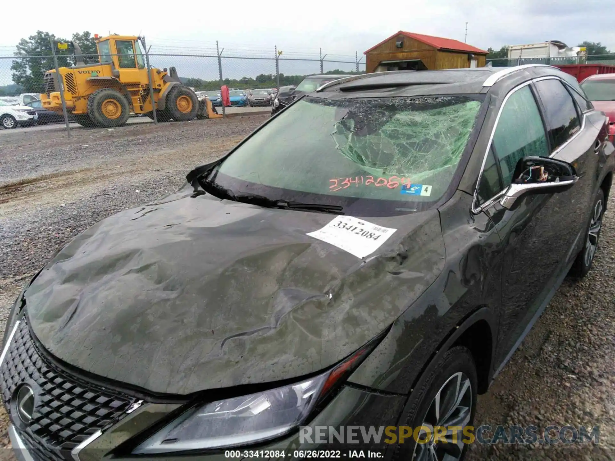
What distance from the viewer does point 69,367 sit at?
1.42m

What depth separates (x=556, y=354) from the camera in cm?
278

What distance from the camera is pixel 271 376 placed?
1287 millimetres

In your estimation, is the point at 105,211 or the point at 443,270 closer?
the point at 443,270

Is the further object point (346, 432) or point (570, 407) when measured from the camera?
point (570, 407)

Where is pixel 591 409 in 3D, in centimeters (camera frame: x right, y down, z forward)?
(150, 95, 232)

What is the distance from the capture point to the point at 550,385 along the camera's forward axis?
2506 millimetres

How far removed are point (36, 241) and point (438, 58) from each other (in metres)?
14.6

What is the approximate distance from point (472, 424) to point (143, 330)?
1.50 metres

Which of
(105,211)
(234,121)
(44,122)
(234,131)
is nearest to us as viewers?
(105,211)

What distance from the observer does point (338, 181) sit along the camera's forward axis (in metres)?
2.31

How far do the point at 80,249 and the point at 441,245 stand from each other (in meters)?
1.69

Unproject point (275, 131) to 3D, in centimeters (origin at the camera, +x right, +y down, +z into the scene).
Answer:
(-22, -68, 299)

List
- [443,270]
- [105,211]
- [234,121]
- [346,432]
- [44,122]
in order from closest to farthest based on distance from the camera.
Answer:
1. [346,432]
2. [443,270]
3. [105,211]
4. [234,121]
5. [44,122]

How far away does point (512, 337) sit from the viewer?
2254mm

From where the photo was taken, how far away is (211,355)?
1.34 metres

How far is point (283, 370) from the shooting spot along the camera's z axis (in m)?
1.30

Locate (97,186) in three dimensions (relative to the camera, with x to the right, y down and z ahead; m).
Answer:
(-3.41, -0.72, 7.14)

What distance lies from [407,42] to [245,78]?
8208mm

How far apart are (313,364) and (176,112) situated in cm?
1688

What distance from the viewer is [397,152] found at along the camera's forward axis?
2.35 metres

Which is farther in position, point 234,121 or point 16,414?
point 234,121

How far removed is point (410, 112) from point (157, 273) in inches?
64.8
